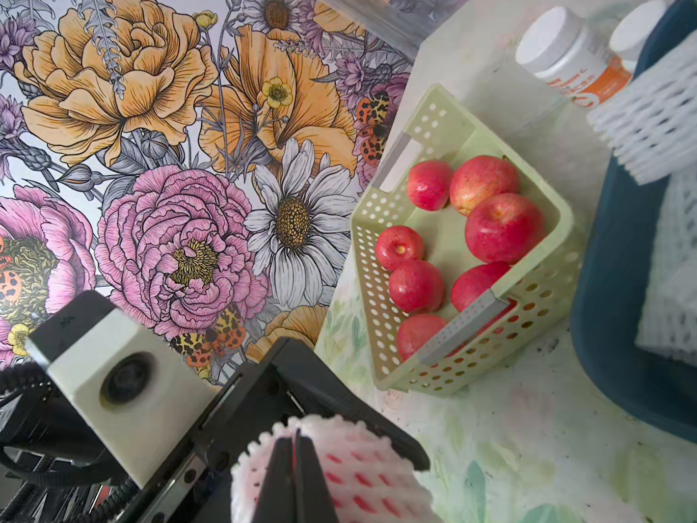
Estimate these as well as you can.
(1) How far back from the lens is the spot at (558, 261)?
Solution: 0.243 m.
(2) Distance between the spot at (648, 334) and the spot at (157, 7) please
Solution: 0.807 m.
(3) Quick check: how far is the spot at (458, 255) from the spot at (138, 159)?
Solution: 0.589 m.
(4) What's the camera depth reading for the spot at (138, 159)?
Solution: 0.584 m.
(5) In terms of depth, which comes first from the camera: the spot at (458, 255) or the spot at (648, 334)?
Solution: The spot at (648, 334).
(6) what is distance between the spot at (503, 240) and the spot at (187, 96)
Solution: 0.614 m.
